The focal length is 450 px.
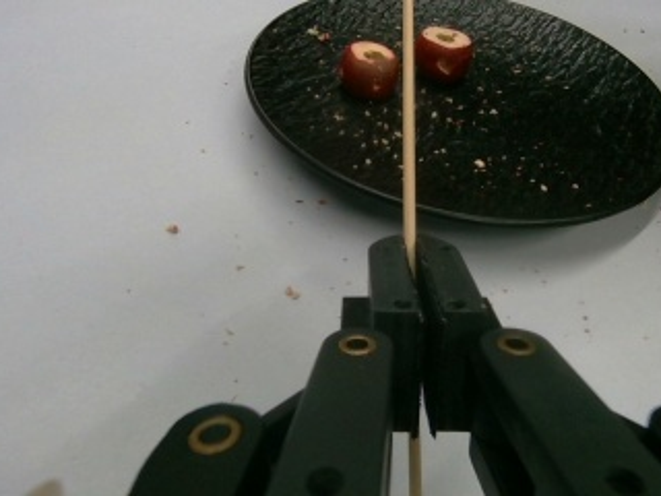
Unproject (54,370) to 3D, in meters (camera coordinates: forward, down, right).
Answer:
(0.137, 0.036, -0.081)

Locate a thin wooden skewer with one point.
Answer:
(405, 125)

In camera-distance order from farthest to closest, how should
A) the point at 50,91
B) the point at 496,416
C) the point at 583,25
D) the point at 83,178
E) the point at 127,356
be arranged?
the point at 583,25
the point at 50,91
the point at 83,178
the point at 127,356
the point at 496,416

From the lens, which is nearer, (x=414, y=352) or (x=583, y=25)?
(x=414, y=352)

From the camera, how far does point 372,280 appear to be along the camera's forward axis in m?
0.088

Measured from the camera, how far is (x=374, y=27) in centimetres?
26.3

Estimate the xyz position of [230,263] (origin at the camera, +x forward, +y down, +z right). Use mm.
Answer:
(165, 6, -36)

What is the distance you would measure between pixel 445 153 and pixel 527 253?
5.7 centimetres

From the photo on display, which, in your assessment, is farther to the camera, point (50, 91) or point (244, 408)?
point (50, 91)

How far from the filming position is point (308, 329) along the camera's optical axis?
148mm

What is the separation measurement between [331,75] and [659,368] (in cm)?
19.2

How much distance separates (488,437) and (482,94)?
0.673 feet

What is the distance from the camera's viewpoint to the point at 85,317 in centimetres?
14.9

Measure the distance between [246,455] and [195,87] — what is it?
0.728 ft

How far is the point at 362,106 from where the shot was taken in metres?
0.216

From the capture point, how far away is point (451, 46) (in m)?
0.222

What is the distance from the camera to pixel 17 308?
0.151m

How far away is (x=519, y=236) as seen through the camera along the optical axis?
0.586 ft

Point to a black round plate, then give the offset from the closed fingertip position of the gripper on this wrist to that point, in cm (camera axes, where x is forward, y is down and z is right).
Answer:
(562,125), offset (10.4, -6.8, 9.8)
